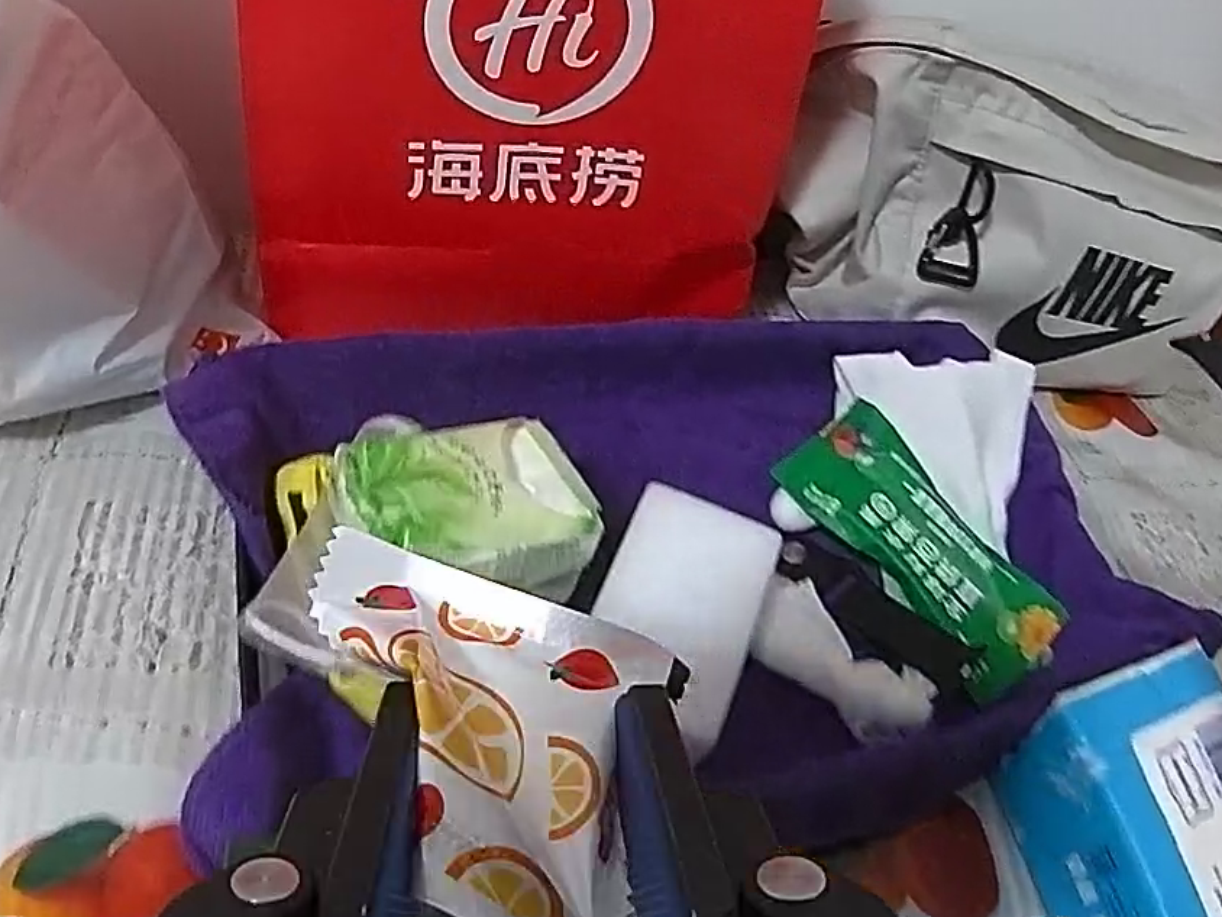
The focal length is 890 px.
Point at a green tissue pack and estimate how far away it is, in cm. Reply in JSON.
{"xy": [466, 494], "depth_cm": 26.6}
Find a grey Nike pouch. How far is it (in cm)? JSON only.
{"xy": [1031, 204], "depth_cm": 37.0}
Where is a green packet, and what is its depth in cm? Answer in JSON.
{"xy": [915, 552], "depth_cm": 31.8}
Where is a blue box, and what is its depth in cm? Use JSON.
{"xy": [1176, 856], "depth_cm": 20.0}
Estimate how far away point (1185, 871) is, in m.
0.196
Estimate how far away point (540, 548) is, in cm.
26.6
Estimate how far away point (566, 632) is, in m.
0.131
